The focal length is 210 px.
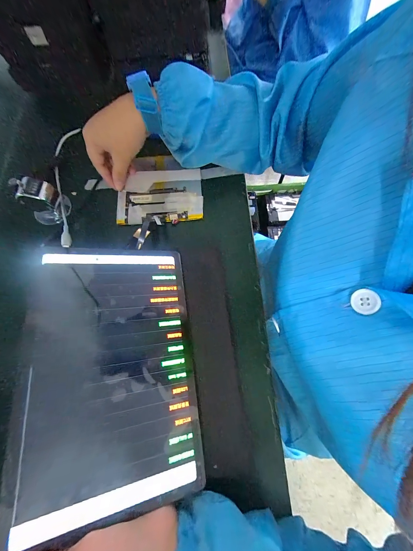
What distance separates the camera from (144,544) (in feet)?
0.500

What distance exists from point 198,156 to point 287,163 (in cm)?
12.3

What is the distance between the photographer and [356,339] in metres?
0.176

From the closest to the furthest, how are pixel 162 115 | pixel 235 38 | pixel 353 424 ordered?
pixel 353 424 → pixel 162 115 → pixel 235 38

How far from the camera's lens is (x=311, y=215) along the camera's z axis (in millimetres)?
213

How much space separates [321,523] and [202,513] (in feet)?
3.207

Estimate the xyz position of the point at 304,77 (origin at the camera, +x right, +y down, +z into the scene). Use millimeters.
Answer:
(111, -224, 239)

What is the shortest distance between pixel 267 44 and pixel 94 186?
0.630 meters

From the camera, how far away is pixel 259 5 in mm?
510

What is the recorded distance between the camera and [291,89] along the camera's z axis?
247 mm

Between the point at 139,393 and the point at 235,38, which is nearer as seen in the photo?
the point at 139,393

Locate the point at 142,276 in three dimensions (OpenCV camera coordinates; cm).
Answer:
(-7.5, 0.2, 24.4)

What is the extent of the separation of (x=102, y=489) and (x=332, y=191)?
0.325m

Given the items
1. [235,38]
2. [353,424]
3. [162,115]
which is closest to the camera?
[353,424]

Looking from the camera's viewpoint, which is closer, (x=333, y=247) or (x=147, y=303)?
(x=333, y=247)

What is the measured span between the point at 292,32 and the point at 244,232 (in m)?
0.549

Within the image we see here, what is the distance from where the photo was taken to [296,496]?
80.9cm

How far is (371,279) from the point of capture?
0.166m

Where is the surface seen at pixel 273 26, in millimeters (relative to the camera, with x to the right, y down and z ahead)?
(167, -621, 524)

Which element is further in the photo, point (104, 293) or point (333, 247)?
point (104, 293)

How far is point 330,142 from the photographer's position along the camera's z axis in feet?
0.627

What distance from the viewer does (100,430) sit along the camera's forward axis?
0.182 metres

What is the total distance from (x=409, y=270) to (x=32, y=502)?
1.035 ft
